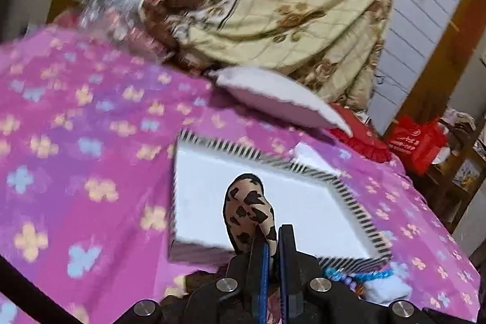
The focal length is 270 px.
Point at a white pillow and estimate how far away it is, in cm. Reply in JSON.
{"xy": [279, 95], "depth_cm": 66.1}
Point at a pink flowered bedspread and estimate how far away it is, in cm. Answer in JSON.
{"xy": [60, 134], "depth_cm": 28.4}
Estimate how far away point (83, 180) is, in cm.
25.6
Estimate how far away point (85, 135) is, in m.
0.316
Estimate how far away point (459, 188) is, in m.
1.260
